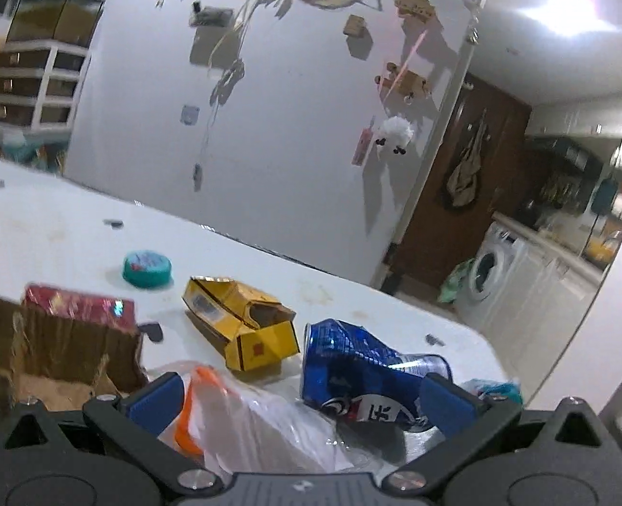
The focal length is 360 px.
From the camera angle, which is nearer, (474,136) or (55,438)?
(55,438)

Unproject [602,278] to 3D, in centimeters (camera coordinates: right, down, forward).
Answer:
(134.9, 7.2, 123.5)

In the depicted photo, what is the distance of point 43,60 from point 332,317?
1.141 meters

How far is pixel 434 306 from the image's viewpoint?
9.169 ft

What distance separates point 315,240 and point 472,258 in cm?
235.3

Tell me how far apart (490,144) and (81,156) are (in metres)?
2.988

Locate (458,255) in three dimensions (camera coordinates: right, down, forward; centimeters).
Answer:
(131.8, -0.1, 300.9)

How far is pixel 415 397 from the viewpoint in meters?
0.201

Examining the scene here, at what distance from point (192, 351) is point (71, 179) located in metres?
1.181

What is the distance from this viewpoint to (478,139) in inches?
108.56

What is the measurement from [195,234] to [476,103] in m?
3.025

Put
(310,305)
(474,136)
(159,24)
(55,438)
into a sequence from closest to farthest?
(55,438) < (310,305) < (159,24) < (474,136)

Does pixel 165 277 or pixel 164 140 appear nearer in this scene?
pixel 165 277

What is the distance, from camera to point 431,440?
23.6 cm

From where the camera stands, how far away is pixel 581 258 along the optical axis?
1.462 m

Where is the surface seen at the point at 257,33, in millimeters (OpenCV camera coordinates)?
(-145, -628, 868)

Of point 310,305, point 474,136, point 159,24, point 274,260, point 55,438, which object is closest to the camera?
point 55,438

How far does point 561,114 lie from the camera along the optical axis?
81.24 inches

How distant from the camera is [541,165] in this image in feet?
8.830

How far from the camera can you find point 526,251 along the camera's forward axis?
6.748ft

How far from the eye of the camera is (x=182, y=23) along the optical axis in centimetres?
87.7

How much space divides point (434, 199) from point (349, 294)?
272.3cm
